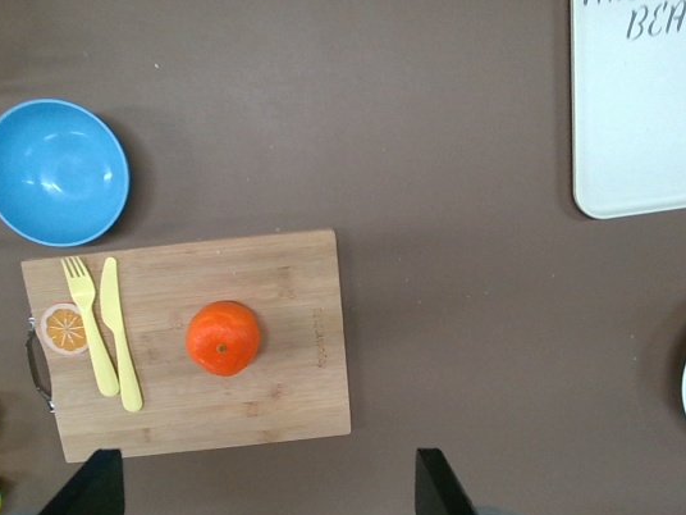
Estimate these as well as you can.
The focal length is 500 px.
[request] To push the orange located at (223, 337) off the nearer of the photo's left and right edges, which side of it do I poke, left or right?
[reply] Right.
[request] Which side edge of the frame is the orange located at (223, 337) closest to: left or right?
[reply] Left.
